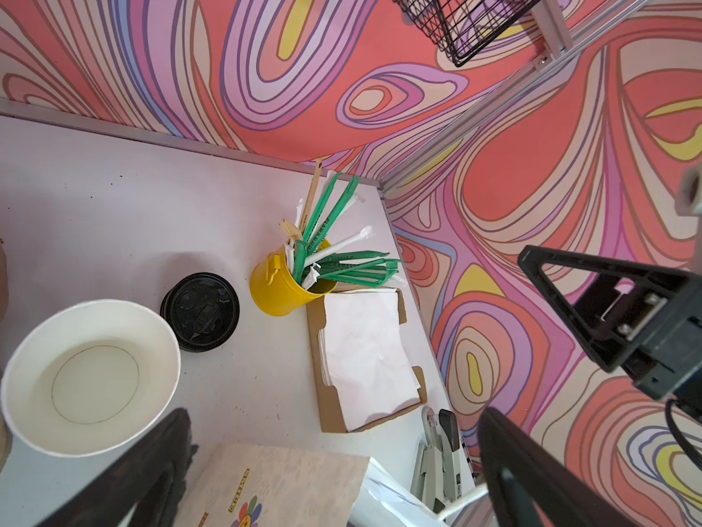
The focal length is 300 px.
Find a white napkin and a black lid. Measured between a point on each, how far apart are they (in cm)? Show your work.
White napkin: pixel (370, 376), depth ≈ 50.9 cm
Black lid: pixel (201, 308), depth ≈ 38.3 cm
Offset in the image plane ≈ 27.0 cm
Depth offset = 50.9 − 38.3 = 12.6 cm
Straight-line distance = √(offset in the image plane² + depth offset²) = √(27.0² + 12.6²) = 29.8 cm
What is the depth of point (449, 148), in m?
0.740
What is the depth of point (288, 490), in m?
0.215
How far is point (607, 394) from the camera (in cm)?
52.7
